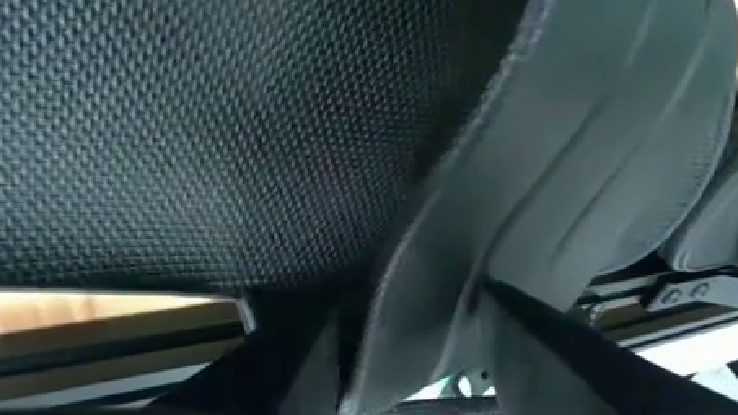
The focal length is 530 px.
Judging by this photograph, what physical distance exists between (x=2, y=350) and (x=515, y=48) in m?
0.167

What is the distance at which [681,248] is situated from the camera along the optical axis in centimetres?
23.3

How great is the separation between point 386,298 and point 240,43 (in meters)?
0.059

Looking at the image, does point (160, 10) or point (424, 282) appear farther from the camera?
point (424, 282)

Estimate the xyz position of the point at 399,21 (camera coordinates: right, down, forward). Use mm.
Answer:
(6, -35, 100)

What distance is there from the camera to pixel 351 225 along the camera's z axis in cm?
11.8

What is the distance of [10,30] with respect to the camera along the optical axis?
3.15 inches

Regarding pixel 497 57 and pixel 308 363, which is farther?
pixel 497 57

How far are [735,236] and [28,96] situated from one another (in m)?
0.283

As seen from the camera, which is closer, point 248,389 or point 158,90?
point 248,389

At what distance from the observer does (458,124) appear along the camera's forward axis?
10.7 cm

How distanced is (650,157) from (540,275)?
0.043 meters

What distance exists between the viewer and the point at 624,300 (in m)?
0.265

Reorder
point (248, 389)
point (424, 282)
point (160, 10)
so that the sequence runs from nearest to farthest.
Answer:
point (248, 389) < point (160, 10) < point (424, 282)

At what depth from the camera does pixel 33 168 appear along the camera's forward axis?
91 mm

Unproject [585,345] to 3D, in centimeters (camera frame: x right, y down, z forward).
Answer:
(3.0, 1.9, 7.4)

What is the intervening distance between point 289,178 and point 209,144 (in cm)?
1.7

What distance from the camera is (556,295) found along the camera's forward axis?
0.155m

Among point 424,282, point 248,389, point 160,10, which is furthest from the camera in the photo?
point 424,282

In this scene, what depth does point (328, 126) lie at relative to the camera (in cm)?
10.5

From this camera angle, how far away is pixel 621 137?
0.425 feet

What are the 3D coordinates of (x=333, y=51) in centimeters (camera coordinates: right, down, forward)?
(-0.7, -2.9, 9.9)
